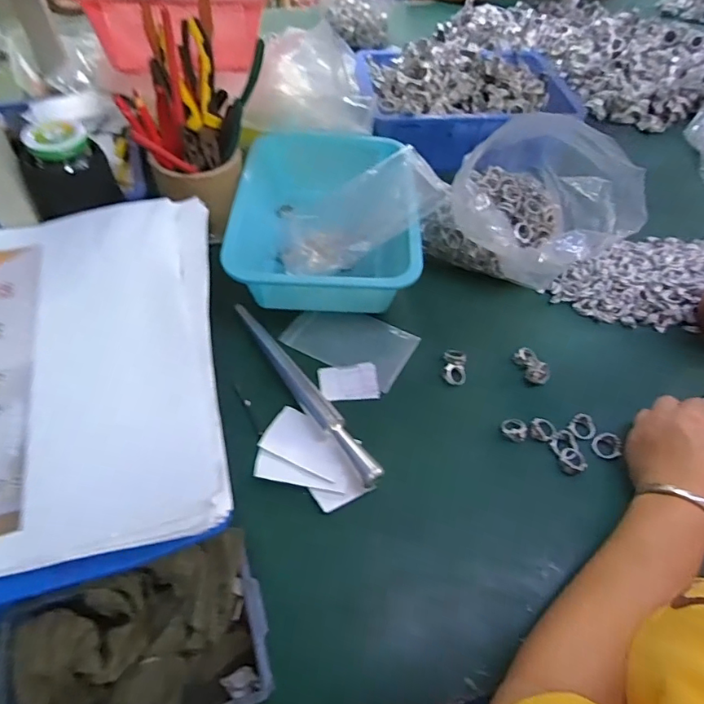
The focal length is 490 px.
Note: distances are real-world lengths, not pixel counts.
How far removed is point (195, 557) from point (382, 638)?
0.473ft

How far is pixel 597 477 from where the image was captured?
1.360 feet

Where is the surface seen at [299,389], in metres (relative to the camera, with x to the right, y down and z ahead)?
(-0.048, 0.035, 0.448)

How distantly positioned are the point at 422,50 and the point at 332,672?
0.750 metres

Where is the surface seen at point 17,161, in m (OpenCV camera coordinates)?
(-0.275, -0.156, 0.402)

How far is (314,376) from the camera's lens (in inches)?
18.82

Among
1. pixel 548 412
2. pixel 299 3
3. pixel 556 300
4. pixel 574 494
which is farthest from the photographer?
pixel 299 3

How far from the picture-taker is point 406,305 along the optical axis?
52.8cm

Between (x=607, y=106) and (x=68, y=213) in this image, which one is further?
(x=607, y=106)

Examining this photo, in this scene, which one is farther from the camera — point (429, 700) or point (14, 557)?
point (429, 700)

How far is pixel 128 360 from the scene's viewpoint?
0.348 metres

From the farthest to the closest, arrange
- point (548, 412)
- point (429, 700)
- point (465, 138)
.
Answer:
1. point (465, 138)
2. point (548, 412)
3. point (429, 700)

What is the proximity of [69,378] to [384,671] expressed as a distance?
29.7 centimetres

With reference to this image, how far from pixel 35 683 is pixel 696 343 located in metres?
0.614

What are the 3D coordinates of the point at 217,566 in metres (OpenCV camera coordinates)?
(-0.085, 0.137, 0.312)

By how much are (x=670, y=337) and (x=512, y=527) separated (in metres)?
0.285

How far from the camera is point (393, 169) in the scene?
1.905ft

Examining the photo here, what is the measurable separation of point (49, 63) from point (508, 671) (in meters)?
0.837

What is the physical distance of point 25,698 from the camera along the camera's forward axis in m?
0.263

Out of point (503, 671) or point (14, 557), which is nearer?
point (14, 557)

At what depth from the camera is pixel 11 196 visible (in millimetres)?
412

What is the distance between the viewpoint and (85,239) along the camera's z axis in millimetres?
422

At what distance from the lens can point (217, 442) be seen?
0.310 meters
